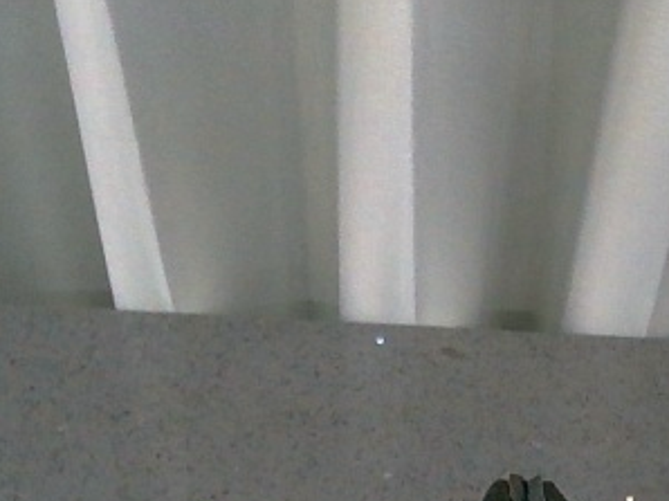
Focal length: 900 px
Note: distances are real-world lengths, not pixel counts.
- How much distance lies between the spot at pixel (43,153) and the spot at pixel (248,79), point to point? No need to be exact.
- 6 in.
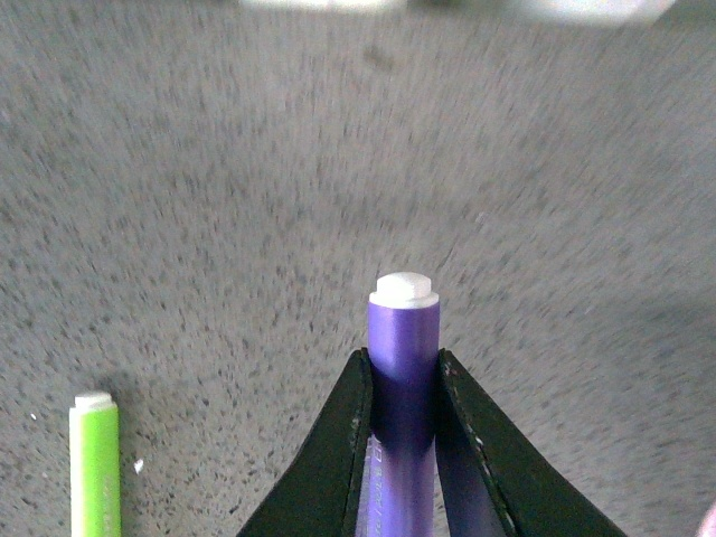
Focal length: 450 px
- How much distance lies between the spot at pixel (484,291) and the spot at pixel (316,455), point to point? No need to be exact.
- 5 in.
